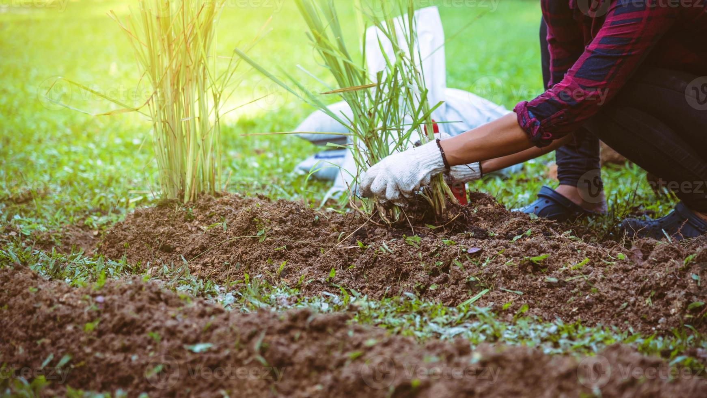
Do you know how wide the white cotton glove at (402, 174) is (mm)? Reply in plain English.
The width of the white cotton glove at (402, 174) is 98 millimeters.

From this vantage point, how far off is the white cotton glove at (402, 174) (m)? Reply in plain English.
The range from the camera to the white cotton glove at (402, 174) is 1.432 meters.

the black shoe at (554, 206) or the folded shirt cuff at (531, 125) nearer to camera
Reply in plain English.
In the comparison between the black shoe at (554, 206) and the folded shirt cuff at (531, 125), the closer to the camera is the folded shirt cuff.

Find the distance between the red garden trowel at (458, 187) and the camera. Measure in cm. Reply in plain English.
The estimated depth of the red garden trowel at (458, 187) from the camera is 158.0 centimeters.

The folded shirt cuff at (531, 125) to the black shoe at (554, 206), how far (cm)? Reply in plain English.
The straight-line distance between the folded shirt cuff at (531, 125) and the black shoe at (554, 206) is 43.5 centimeters.

